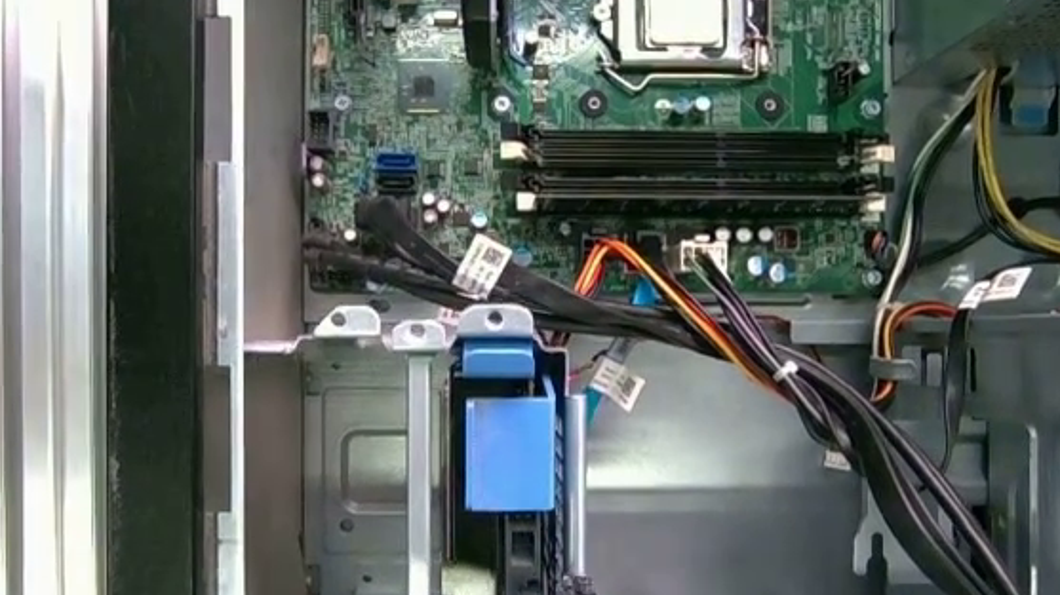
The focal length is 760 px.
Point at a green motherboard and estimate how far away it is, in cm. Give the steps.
Pixel: (394, 86)
Edges: (309, 82), (883, 82)
Span in pixels = 883 - 309 = 574 px
True span ≈ 24.4 cm
Distance = focal length · true span / span in pixels = 760 · 24.4 / 574 = 32.3 cm
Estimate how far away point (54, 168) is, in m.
0.330
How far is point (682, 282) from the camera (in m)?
0.314
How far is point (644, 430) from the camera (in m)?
0.334
